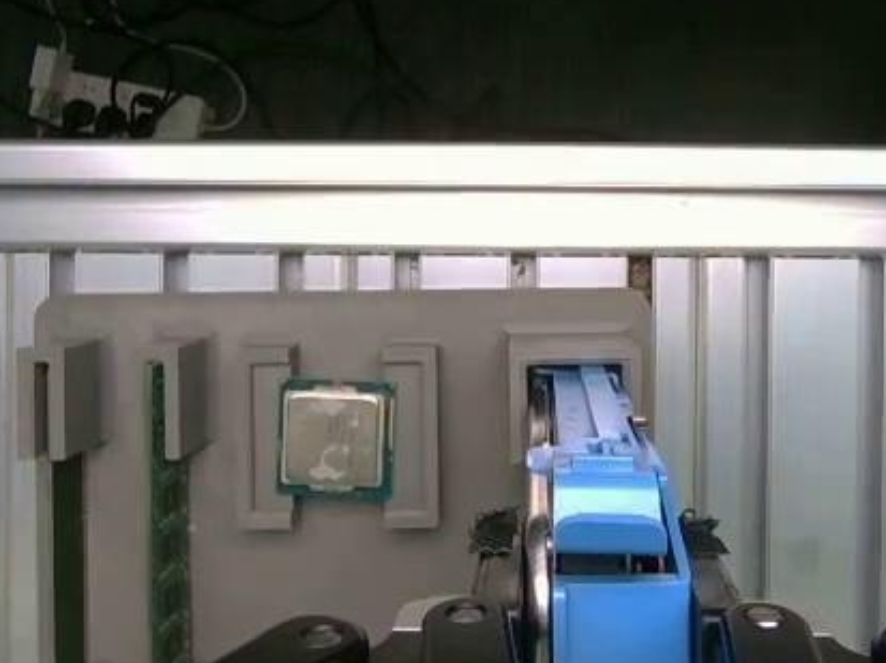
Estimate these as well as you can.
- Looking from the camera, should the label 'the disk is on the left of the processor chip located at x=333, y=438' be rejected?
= yes
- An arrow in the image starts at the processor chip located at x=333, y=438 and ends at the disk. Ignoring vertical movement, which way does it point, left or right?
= right
